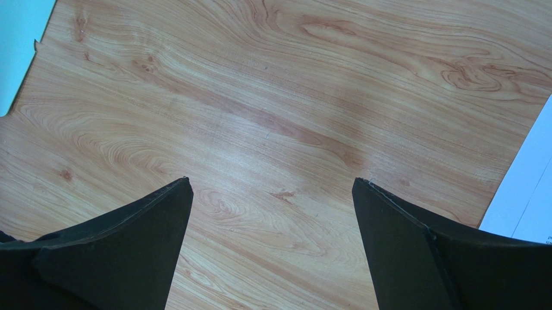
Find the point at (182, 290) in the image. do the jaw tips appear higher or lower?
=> higher
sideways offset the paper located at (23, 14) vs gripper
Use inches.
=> left by 10.9 in
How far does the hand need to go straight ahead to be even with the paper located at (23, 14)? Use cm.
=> 23.4 cm
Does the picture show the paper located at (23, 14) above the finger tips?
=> yes
